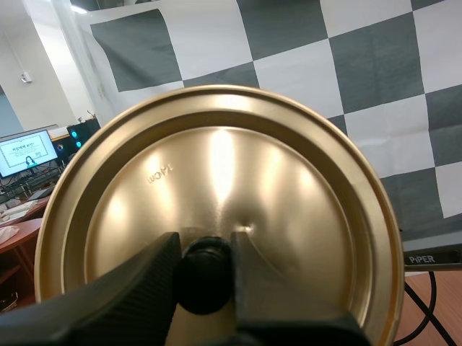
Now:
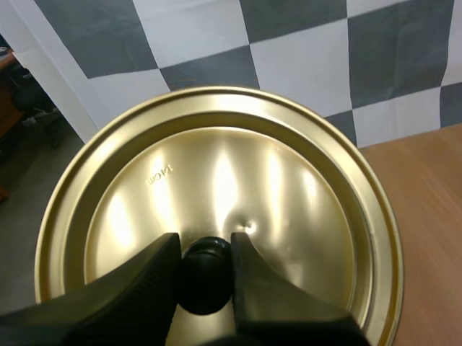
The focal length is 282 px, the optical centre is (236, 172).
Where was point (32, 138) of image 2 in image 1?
hidden
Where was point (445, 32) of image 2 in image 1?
[435, 195]
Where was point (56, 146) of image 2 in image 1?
hidden
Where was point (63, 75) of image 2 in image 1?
hidden
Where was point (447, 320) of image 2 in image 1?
out of view
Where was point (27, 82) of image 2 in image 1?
hidden
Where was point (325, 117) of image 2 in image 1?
hidden
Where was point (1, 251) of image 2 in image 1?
out of view
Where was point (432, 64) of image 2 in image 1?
[431, 216]
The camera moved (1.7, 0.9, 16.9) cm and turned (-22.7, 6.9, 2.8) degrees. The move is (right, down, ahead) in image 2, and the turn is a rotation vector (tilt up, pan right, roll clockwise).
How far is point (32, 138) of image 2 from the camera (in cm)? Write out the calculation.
Match in image 1: hidden, so can't triangulate
Estimated depth ≈ 279.4 cm
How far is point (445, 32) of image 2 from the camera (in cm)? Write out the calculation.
Match in image 1: (435, 195)
Lens distortion: small
Without the rotation = (435, 195) rotated by (22.7, -6.9, -2.8) degrees = (395, 74)
Shift in x = 395 - 445 = -50 px
Pixels from centre = 395 - 236 = 159 px
Depth = (focal length * move right - pixels from centre * move ahead) / shift = (282 * 1.7 - 159 * 16.9) / (-50) = (479.4 - 2687.1) / (-50) = -2207.7 / (-50) = 44.2 cm
